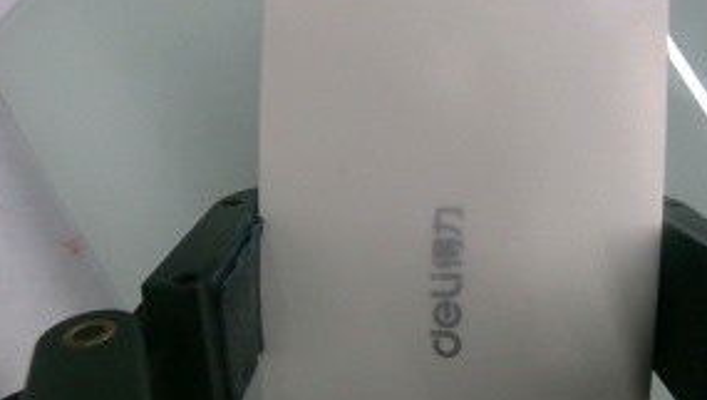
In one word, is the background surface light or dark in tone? Light
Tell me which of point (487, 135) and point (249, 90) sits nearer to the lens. point (487, 135)
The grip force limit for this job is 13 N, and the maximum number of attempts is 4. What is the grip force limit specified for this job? 13 N
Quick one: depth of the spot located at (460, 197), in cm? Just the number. 8.2
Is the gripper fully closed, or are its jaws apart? Jaws apart, around an object
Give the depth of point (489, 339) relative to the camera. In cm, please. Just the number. 8.3
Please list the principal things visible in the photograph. Pale deli-branded object, dark gripper jaws, pale surface
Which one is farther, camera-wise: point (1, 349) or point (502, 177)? point (1, 349)
